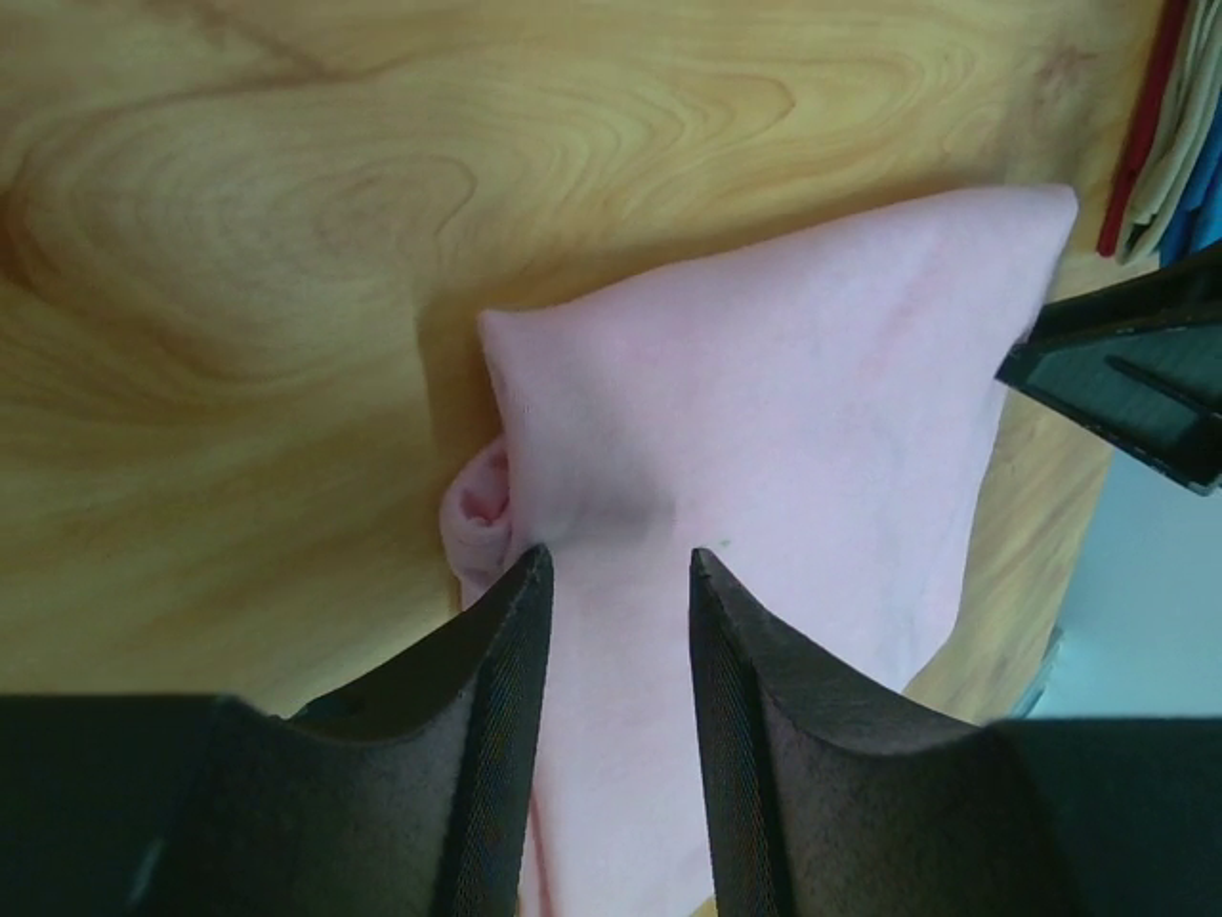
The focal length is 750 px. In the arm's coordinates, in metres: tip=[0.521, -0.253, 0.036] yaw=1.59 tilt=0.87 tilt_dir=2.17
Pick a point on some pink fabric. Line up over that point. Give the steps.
Pink fabric: pixel (783, 402)
Where the gripper would land: (603, 558)
Gap right in the image ~ 0.055 m
Gap up in the image ~ 0.021 m
Image right, in the arm's axes = (cos(yaw), sin(yaw)) = (cos(1.59), sin(1.59)) = (-0.019, 1.000)
Image up, in the arm's axes = (-sin(yaw), cos(yaw)) = (-1.000, -0.019)
Move = gap right * image right + gap up * image up = 0.055 * (-0.019, 1.000) + 0.021 * (-1.000, -0.019) = (-0.022, 0.055) m
Goal = tip + move = (0.521, -0.253) + (-0.022, 0.055) = (0.499, -0.198) m
Distance to move = sqrt((-0.022)**2 + 0.055**2) = 0.059 m
Already lined up (within 0.02 m)? 0.059 >= 0.02, so no
